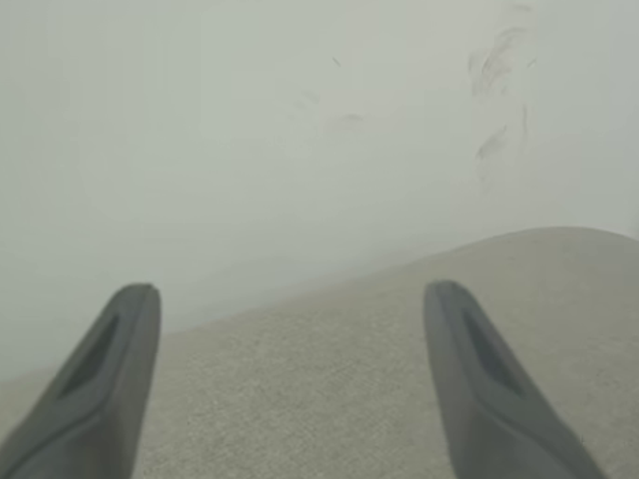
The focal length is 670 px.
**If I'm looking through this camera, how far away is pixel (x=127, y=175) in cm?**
49.4

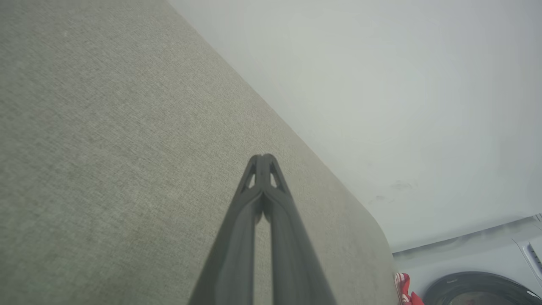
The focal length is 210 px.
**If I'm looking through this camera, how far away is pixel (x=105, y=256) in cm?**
13.1

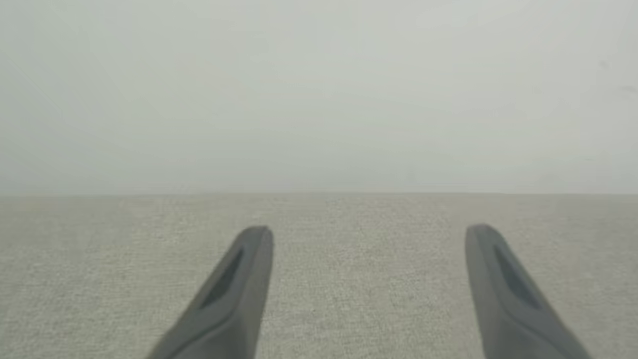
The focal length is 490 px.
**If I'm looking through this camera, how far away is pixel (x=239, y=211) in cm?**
38.8

